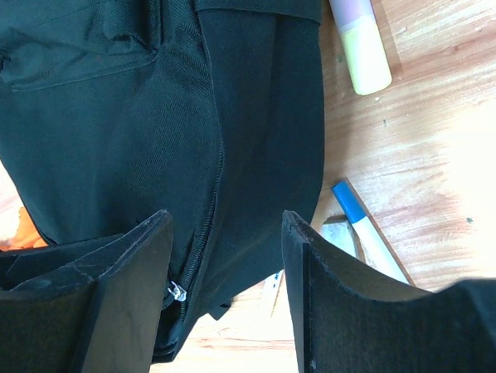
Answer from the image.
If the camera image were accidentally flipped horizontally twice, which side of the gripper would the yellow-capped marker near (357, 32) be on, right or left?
right
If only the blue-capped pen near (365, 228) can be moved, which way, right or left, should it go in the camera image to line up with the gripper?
left
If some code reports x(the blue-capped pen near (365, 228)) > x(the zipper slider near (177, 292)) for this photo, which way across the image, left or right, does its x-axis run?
right
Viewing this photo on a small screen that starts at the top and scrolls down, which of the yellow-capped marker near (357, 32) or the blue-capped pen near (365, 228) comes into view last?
the blue-capped pen
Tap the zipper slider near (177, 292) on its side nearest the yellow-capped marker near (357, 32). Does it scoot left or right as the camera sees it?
left
